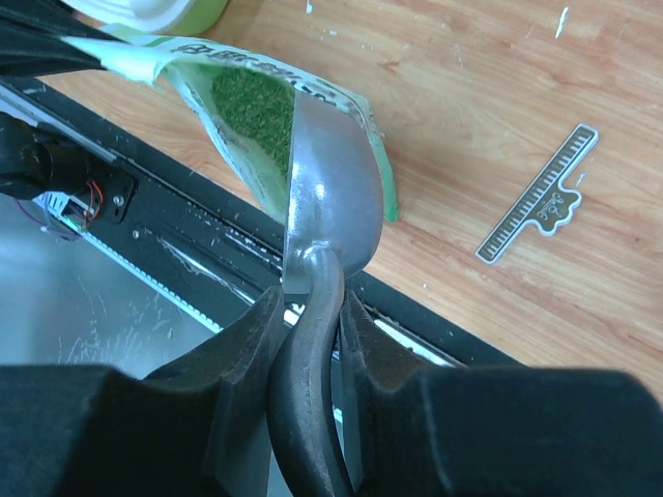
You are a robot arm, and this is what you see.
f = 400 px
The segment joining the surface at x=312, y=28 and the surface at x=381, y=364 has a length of forty-five centimetres.
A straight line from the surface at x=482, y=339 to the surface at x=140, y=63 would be thirty-seven centimetres long.
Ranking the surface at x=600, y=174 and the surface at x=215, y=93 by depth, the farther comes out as the surface at x=600, y=174.
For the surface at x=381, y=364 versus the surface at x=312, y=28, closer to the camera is the surface at x=381, y=364.
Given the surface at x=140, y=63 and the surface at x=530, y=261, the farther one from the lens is the surface at x=530, y=261.
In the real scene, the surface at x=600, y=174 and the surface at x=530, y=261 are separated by ten centimetres, point to point.
